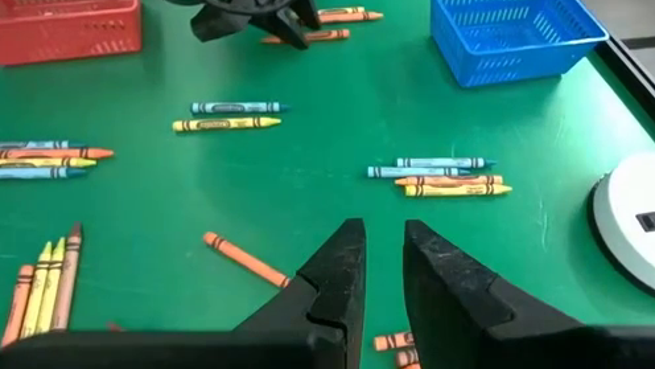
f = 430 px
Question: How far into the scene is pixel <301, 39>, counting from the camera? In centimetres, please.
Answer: It's roughly 42.6cm from the lens.

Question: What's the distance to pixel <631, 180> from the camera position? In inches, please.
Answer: About 13.2in.

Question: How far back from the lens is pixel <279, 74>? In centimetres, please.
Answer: I'd say 42.5cm.

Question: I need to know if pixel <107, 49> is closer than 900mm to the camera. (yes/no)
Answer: yes

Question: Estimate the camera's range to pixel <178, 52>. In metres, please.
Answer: Roughly 0.437m from the viewpoint.

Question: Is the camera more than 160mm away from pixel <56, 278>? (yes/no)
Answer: yes

